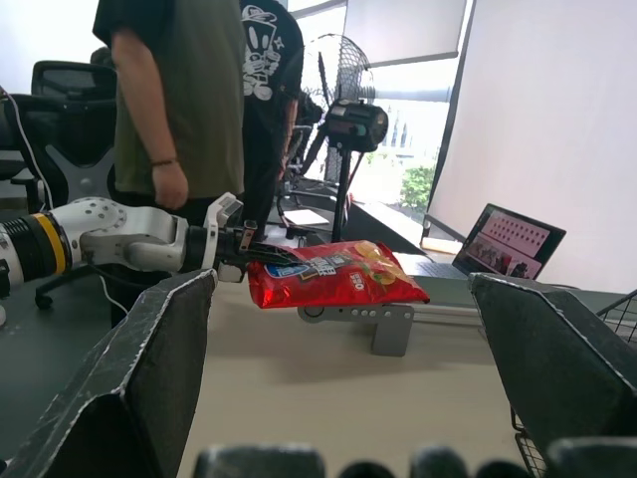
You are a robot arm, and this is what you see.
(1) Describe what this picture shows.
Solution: A white robot arm grips a shiny red snack bag above a table, with two people, a fan, an office chair and an open laptop in the background.
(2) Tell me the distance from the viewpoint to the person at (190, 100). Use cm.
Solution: 89.3 centimetres
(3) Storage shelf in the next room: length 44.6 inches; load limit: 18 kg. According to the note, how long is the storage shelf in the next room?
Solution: 44.6 inches
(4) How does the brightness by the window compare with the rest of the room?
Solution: The window area is very bright and washed out, while the rest of the room is dimmer.
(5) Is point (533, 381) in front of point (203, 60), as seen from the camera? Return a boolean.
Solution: true
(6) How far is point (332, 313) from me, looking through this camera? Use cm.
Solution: 44.1 centimetres
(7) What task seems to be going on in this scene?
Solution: A robot arm handling a snack bag
